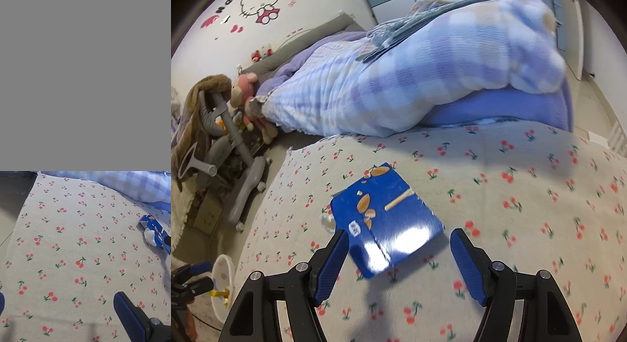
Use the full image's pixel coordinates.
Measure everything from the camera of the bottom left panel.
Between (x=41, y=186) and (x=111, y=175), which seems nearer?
(x=41, y=186)

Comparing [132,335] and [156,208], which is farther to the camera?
[156,208]

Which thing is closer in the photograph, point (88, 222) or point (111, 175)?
point (88, 222)

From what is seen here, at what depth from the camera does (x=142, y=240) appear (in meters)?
0.277

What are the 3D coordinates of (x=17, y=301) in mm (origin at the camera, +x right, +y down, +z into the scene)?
(-87, 59, 153)

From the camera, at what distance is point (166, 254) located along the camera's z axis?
0.966 ft

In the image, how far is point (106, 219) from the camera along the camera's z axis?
10.36 inches

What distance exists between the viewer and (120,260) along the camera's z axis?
0.231 metres

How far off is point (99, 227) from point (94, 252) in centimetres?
5.4

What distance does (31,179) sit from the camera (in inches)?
27.70

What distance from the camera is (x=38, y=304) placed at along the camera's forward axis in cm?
16.0

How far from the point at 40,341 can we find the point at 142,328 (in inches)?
5.07

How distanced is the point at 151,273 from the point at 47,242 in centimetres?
20.6

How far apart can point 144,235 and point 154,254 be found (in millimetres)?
46

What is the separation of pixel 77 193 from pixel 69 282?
0.195 meters

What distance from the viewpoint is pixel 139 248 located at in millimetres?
262

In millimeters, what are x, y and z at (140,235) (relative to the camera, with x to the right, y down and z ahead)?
(125, -45, 281)

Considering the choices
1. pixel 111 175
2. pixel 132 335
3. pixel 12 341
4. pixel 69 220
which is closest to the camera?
pixel 132 335

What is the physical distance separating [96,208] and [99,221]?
3.5cm

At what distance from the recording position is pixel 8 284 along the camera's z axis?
15.9 centimetres

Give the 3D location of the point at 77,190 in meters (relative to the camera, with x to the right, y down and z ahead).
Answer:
(-0.013, -0.145, 0.275)

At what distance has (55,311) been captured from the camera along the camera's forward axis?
0.161m

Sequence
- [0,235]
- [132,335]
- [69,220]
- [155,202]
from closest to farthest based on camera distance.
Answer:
[132,335]
[69,220]
[155,202]
[0,235]
